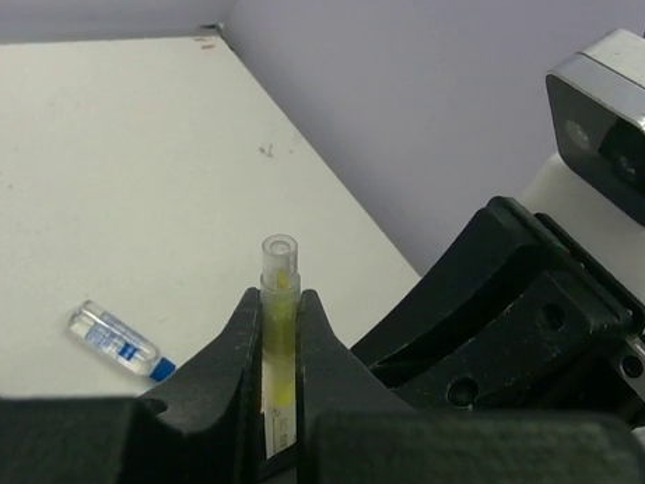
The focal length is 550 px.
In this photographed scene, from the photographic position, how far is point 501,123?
0.749m

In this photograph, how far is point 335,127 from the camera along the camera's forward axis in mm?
918

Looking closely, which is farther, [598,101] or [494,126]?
[494,126]

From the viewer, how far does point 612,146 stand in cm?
14.1

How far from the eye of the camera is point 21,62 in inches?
26.67

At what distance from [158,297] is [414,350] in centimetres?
45.8

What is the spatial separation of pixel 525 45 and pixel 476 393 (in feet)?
2.153

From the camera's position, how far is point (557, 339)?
14.6cm

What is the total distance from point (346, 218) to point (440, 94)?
0.745 ft

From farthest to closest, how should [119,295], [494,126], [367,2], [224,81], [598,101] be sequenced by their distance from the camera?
[224,81]
[367,2]
[494,126]
[119,295]
[598,101]

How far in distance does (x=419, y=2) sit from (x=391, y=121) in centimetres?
17.5

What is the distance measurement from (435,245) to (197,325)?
426 millimetres

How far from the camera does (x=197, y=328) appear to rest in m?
0.588

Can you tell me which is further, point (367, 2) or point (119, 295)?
point (367, 2)

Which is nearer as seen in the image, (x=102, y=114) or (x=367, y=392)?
(x=367, y=392)

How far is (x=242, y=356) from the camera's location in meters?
0.096

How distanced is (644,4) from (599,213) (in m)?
0.590

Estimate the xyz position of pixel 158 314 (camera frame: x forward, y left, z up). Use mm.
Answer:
(573, 173, -76)

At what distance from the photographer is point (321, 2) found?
86.6cm

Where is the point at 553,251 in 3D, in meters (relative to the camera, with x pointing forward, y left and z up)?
(0.162, -0.068, -0.003)

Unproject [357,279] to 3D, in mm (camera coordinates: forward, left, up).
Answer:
(766, -48, -52)

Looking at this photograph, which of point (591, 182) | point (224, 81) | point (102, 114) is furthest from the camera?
point (224, 81)

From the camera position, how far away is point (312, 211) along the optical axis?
0.800m
